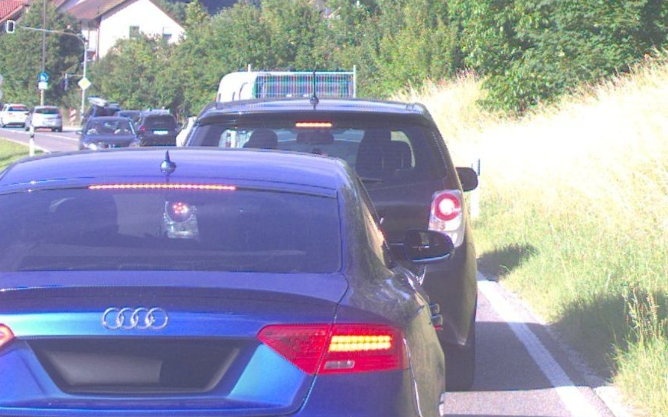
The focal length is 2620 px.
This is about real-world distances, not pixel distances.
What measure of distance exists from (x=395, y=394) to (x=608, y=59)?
5043 centimetres

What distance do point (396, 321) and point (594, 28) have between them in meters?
51.5

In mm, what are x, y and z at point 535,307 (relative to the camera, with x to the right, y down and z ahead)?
(1599, 781, 20820)

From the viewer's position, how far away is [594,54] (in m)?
59.5

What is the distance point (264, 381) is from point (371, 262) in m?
0.59

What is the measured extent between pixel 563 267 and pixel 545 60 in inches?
1699

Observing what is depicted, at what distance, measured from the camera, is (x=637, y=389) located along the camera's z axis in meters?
14.6

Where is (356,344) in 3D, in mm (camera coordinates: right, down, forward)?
(65, 391, 7617)

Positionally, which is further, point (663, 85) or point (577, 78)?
point (577, 78)

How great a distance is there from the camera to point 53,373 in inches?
292

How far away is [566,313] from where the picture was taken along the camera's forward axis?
1997 centimetres

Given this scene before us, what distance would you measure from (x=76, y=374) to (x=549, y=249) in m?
19.7

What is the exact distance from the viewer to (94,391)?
759 centimetres

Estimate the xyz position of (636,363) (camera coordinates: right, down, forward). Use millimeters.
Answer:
(1751, 892, 15158)

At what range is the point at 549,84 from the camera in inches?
2585

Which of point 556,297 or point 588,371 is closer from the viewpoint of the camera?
point 588,371

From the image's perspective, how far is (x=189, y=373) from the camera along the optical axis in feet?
25.0

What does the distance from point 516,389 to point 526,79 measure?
169 ft

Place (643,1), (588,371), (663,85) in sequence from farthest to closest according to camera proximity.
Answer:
(643,1) > (663,85) > (588,371)

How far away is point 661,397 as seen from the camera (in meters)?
13.5

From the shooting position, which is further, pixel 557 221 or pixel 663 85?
pixel 663 85

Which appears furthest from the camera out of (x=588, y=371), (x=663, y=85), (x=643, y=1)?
(x=643, y=1)

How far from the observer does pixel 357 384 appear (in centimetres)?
764
